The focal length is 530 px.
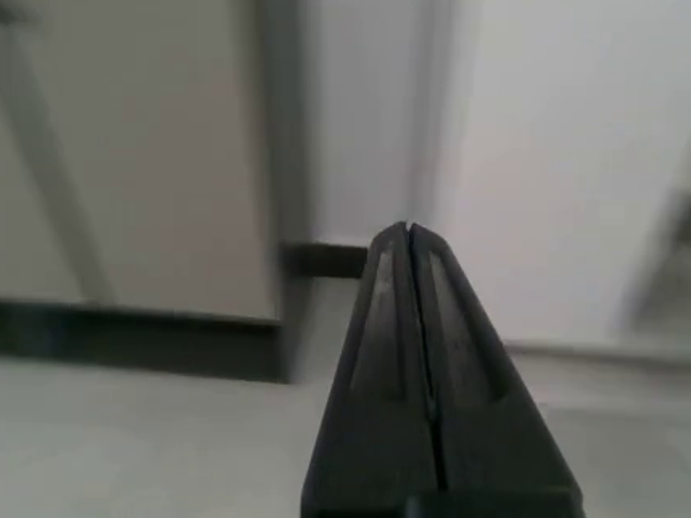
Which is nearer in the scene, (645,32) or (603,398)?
(645,32)

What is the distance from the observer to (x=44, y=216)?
24.09 inches

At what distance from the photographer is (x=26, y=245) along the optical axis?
644 millimetres

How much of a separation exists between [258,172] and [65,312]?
17.83 inches

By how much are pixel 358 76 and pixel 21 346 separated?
2.100ft

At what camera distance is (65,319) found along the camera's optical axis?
808 mm

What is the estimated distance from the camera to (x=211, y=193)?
22.33 inches

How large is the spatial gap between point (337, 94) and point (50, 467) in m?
0.631

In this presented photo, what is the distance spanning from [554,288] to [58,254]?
59.2cm

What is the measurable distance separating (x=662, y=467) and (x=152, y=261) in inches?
27.95

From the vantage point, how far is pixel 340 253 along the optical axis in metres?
0.941

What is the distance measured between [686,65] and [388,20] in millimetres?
382

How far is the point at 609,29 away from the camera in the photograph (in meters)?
0.420

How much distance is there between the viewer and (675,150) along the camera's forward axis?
0.477 m

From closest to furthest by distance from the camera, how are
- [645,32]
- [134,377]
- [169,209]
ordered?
[645,32]
[169,209]
[134,377]

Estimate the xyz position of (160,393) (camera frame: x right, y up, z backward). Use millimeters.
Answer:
(-267, -194, -767)

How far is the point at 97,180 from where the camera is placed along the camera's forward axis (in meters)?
0.573

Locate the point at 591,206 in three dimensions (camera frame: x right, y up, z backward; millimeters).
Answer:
(251, 53, -525)

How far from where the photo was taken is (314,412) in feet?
2.439

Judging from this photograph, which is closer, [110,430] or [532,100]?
[532,100]

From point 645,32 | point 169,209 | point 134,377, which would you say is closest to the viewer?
point 645,32

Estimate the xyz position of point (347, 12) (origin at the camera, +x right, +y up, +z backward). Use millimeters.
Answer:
(3, 326, -695)
